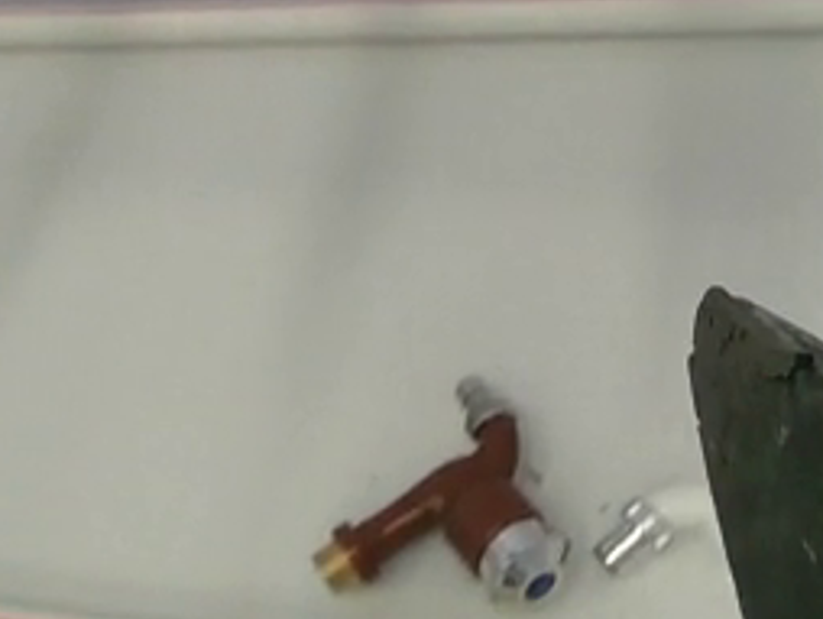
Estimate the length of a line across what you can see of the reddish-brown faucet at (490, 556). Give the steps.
Actual span ≈ 6.8 cm
Opposite edges: (413, 489), (540, 599)
Apparent span = √((540 − 413)² + (599 − 489)²) = 168 px
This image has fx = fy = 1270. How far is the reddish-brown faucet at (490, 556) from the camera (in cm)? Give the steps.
Depth = focal length × actual span ÷ apparent span = 1270 × 6.8 ÷ 168 = 51.4 cm
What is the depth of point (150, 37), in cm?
80.4
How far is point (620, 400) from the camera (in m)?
0.567
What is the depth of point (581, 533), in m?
0.532
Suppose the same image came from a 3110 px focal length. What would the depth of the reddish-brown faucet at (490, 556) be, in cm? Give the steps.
Depth = focal length × actual span ÷ apparent span = 3110 × 6.8 ÷ 168 = 125.9 cm
